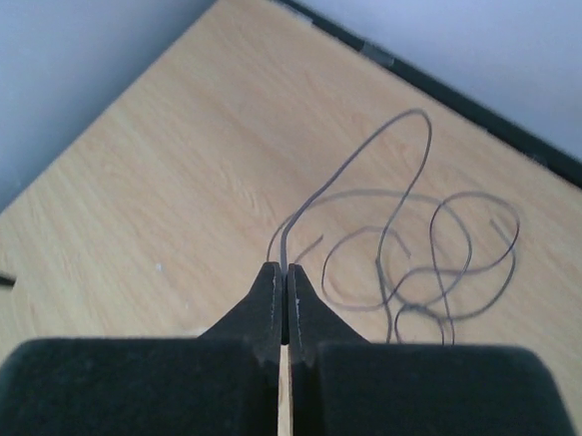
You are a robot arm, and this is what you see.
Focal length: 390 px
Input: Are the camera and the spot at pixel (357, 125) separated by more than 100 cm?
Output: No.
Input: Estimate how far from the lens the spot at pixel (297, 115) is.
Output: 52.6 cm.
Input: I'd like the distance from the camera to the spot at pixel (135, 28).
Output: 64.8 cm.
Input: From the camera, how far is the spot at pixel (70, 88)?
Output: 64.1 cm.
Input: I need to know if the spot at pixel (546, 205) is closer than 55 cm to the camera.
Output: Yes.
